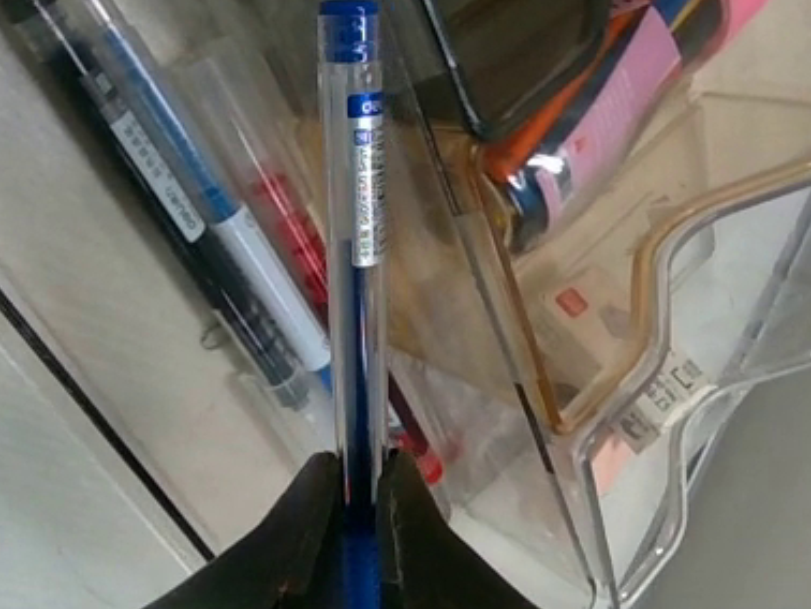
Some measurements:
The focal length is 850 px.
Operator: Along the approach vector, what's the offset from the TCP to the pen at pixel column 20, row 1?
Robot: 6.7 centimetres in the pointing direction.
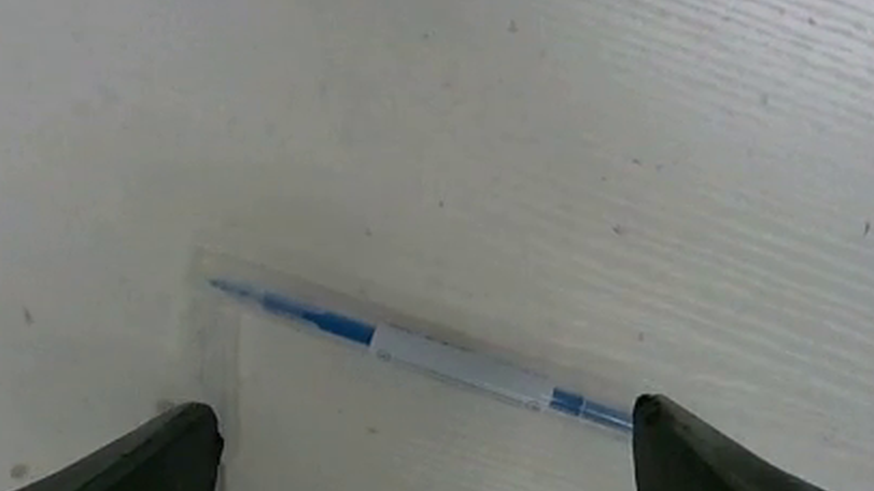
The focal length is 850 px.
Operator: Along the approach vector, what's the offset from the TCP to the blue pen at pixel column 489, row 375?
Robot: 5.0 centimetres in the pointing direction.
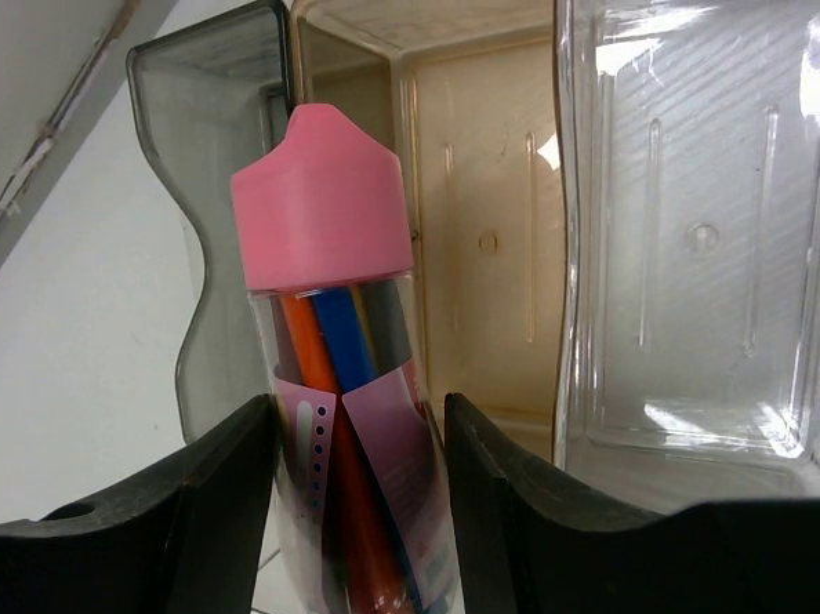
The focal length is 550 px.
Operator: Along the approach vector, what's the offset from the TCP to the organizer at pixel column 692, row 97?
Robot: 8.7 centimetres in the pointing direction.
